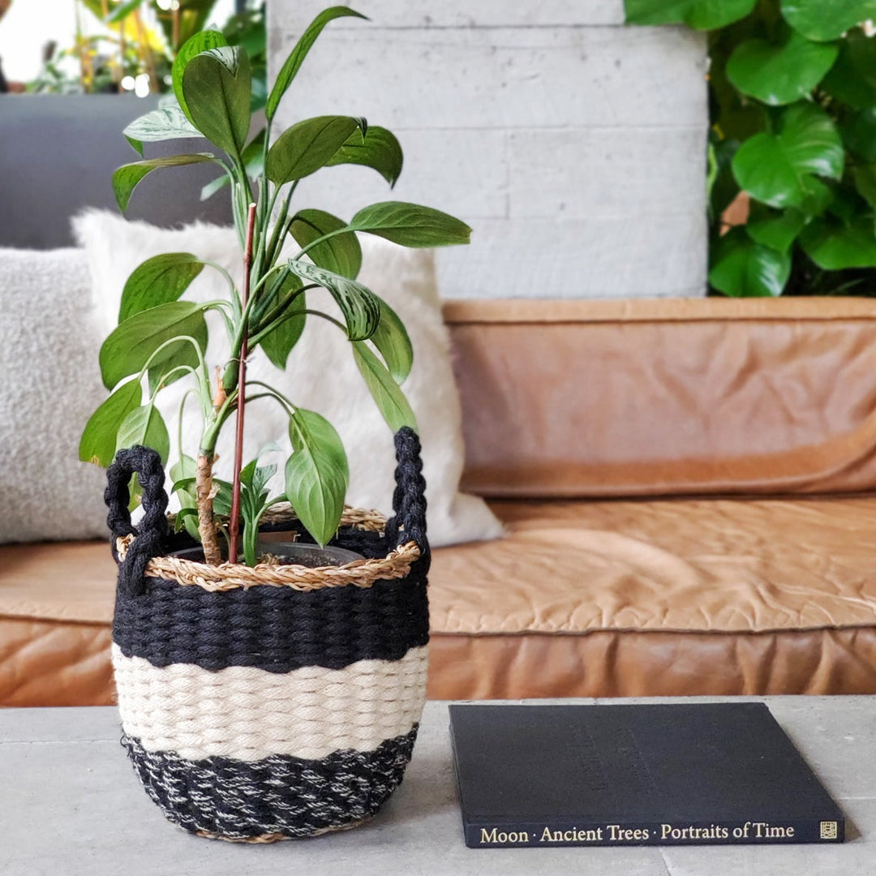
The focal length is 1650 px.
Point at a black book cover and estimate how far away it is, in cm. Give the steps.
Pixel: (633, 776)
Edge pixels: (457, 766), (822, 787)
Apparent size = √((822 - 457)² + (787 - 766)²) = 366 px
Real size ≈ 30.9 cm
Distance from the camera = focal length × real size / apparent size = 1650 × 30.9 / 366 = 139.3 cm
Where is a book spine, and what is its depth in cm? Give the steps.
Pixel: (654, 834)
Edge pixels: (465, 836), (843, 831)
Apparent size = √((843 - 465)² + (836 - 831)²) = 378 px
Real size ≈ 30.1 cm
Distance from the camera = focal length × real size / apparent size = 1650 × 30.1 / 378 = 131.4 cm
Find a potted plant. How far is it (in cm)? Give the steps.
Pixel: (264, 625)
Edge pixels: (239, 49), (264, 840)
Apparent size = √((264 - 239)² + (840 - 49)²) = 791 px
Real size ≈ 61.3 cm
Distance from the camera = focal length × real size / apparent size = 1650 × 61.3 / 791 = 127.9 cm
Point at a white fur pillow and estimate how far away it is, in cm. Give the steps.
Pixel: (315, 368)
Edge pixels: (77, 217), (501, 529)
Apparent size = √((501 - 77)² + (529 - 217)²) = 526 px
Real size ≈ 73.9 cm
Distance from the camera = focal length × real size / apparent size = 1650 × 73.9 / 526 = 231.8 cm
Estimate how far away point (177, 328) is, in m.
1.336
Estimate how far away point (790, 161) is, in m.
3.059
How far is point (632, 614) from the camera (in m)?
2.010
